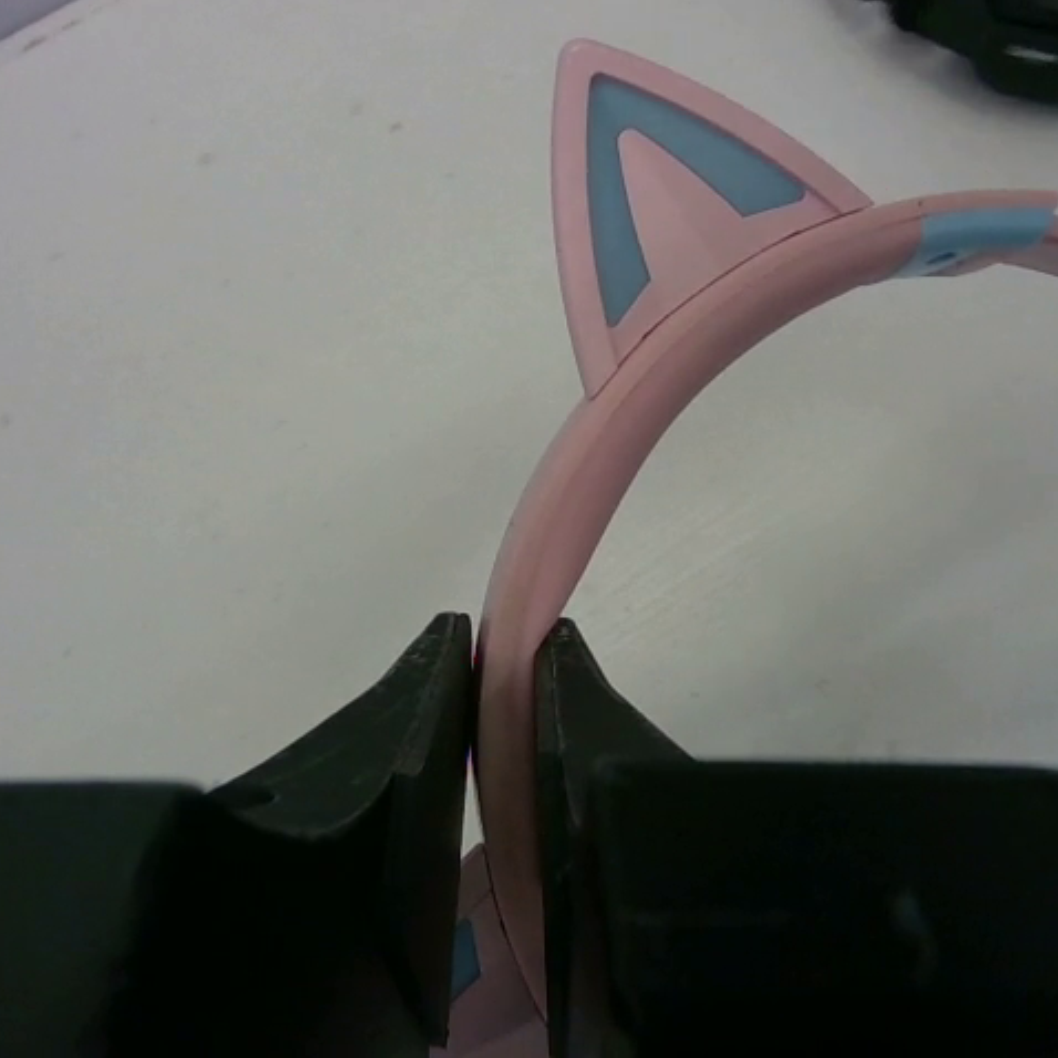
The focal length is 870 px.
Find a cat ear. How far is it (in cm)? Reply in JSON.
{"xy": [676, 184], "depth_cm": 13.0}
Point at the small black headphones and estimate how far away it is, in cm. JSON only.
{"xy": [1045, 49], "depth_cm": 41.5}
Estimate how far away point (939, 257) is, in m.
0.14
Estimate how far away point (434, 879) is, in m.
0.10
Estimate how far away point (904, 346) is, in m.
0.42
